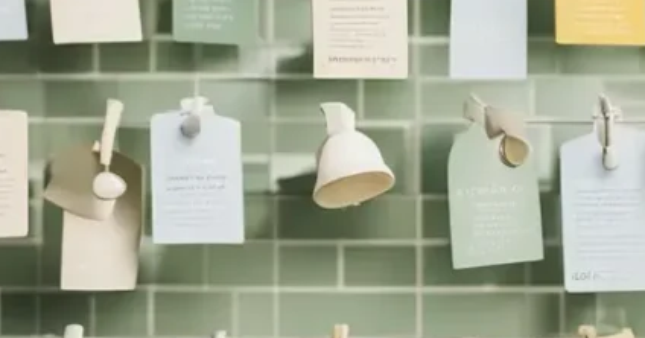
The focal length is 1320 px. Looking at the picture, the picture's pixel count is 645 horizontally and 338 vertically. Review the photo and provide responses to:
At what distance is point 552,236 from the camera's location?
170 cm

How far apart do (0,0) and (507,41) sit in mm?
647

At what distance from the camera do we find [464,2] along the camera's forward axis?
5.42ft

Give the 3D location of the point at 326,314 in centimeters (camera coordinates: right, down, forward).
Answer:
(1, 19, 172)

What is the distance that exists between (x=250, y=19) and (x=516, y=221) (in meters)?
0.42

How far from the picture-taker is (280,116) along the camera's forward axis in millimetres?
1711

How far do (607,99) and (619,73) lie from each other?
0.05 meters

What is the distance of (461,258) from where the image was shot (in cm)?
163

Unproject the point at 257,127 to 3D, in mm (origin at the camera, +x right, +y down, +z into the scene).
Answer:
(-83, -55, 1713)

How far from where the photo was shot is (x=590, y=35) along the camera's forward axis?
163 cm

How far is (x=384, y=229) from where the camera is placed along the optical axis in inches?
67.4

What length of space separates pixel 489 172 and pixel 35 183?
587 mm

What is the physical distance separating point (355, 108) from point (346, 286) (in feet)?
0.76

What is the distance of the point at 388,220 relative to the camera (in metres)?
1.71

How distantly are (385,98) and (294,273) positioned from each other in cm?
26

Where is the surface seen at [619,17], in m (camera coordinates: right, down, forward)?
(0.37, -0.19, 1.63)

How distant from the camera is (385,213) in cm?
171

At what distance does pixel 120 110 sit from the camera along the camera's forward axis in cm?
166
